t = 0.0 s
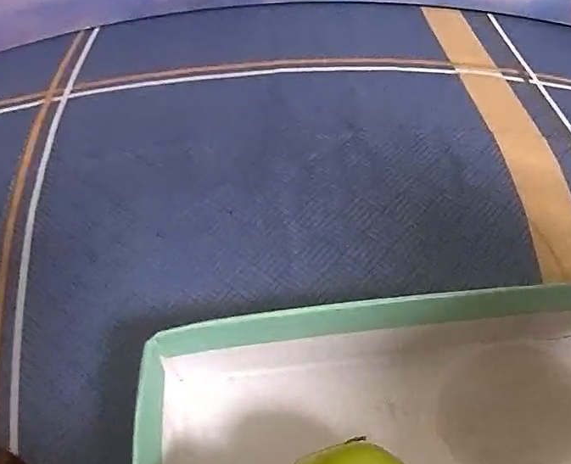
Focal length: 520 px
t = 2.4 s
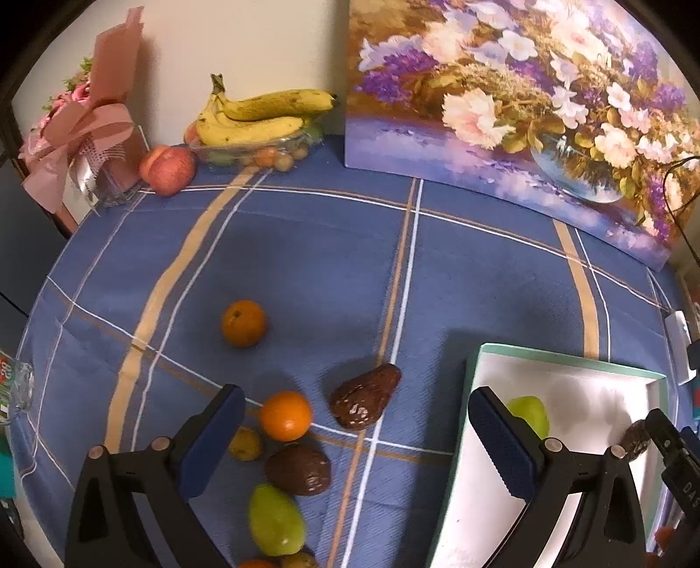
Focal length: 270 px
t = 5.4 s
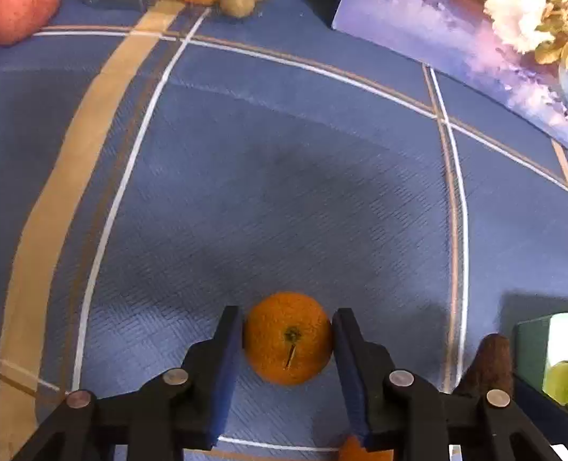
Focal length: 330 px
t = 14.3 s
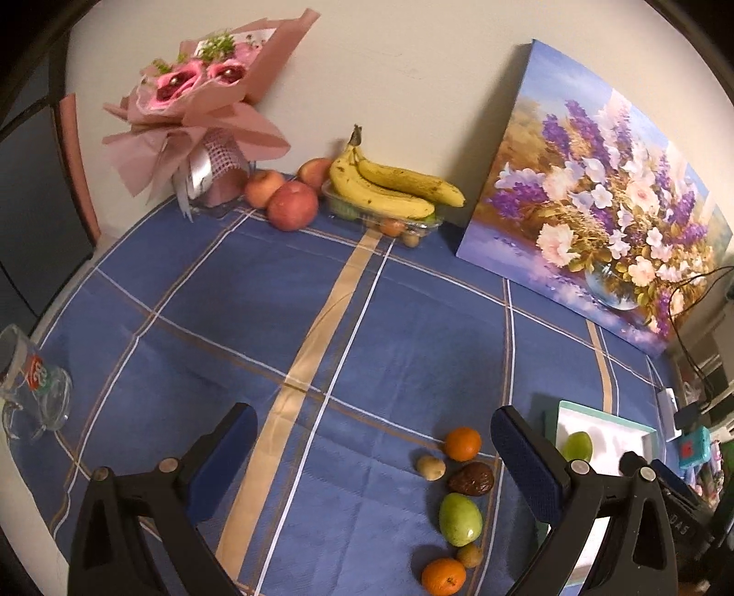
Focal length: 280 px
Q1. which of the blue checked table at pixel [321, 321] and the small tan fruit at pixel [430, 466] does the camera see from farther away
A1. The blue checked table.

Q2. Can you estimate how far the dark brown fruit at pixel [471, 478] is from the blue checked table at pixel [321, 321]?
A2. 22.7 cm.

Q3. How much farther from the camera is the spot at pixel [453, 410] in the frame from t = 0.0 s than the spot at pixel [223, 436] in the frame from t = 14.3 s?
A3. 7.2 cm.

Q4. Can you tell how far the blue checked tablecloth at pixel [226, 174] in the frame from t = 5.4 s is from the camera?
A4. 16.4 cm.

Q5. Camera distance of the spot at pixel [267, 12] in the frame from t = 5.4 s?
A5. 22.3 cm.

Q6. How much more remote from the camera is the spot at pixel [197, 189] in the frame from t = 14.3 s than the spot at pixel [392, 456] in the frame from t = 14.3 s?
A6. 3.7 cm.

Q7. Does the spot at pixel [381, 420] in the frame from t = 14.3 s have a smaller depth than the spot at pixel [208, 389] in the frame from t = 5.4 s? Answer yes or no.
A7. No.

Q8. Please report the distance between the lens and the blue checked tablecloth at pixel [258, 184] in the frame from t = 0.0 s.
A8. 20.0 cm.

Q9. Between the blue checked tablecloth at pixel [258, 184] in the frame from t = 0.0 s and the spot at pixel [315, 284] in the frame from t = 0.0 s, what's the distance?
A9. 4.9 cm.

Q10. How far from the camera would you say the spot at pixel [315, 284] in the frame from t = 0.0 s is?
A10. 17.4 cm.

